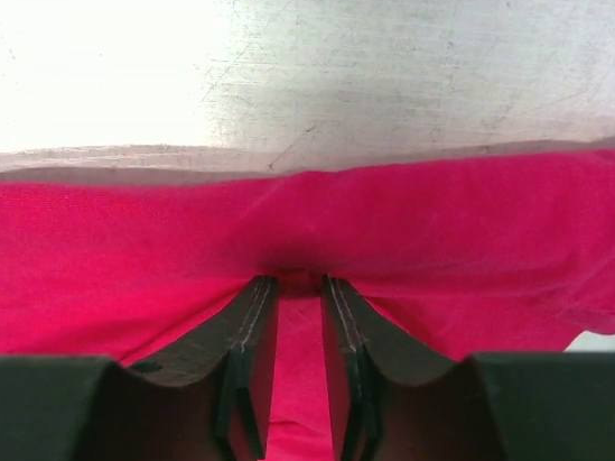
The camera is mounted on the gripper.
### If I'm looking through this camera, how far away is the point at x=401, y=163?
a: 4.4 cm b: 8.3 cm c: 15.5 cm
c

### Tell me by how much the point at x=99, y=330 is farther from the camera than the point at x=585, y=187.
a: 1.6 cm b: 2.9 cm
b

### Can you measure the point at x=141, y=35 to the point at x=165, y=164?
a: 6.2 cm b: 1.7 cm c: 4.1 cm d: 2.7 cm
c

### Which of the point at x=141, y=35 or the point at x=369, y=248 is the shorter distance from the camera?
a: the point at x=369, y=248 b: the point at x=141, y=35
b

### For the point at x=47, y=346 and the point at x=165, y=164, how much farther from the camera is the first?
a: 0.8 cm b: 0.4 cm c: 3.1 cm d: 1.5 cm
c

